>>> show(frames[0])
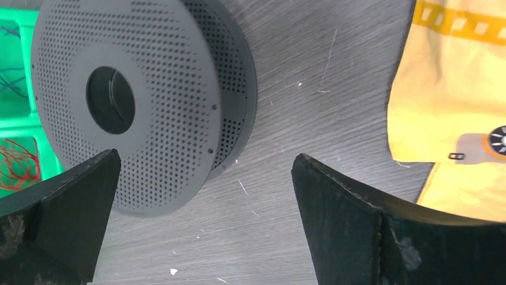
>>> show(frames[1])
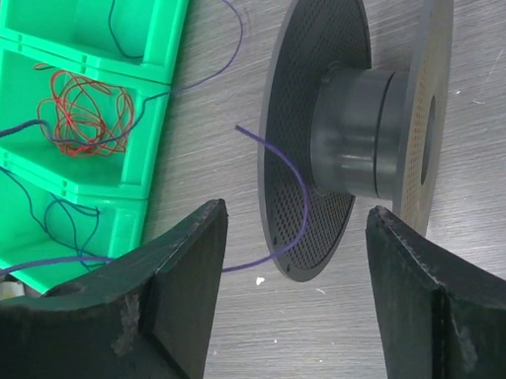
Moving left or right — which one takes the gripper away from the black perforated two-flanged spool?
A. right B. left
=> B. left
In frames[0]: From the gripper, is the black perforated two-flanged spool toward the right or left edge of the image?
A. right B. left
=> B. left
